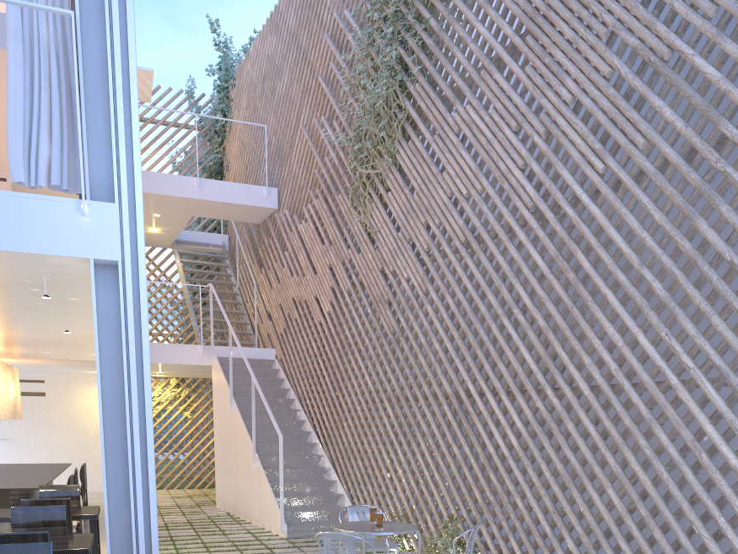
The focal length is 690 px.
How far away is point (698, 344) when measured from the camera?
2.35 meters

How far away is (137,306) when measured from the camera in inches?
92.0

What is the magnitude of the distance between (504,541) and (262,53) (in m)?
5.40

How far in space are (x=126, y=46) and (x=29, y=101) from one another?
0.34 m

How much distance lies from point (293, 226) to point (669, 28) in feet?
12.1

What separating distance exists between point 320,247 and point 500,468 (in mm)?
2716

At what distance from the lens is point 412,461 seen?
3.97 m

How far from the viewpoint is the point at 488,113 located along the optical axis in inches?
147

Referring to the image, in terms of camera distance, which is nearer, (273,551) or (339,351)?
(273,551)

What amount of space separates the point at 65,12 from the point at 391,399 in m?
2.55

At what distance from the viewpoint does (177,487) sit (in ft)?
25.0

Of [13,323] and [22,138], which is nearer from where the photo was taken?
[22,138]

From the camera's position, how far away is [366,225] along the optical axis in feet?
16.1

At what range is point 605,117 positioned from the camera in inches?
117

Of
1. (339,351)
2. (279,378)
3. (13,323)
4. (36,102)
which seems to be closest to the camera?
(36,102)

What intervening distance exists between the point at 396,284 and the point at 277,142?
2807mm

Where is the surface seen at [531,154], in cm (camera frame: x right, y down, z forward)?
(73, -50, 347)

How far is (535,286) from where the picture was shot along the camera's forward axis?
317 centimetres

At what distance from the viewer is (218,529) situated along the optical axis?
4545 millimetres

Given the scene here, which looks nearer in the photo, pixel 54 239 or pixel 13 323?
pixel 54 239

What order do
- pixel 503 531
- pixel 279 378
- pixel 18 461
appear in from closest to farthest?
pixel 503 531, pixel 279 378, pixel 18 461

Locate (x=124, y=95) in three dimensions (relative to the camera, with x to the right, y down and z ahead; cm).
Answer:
(-73, -50, 245)

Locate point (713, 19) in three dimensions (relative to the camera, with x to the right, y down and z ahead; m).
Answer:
(1.78, -1.23, 4.22)
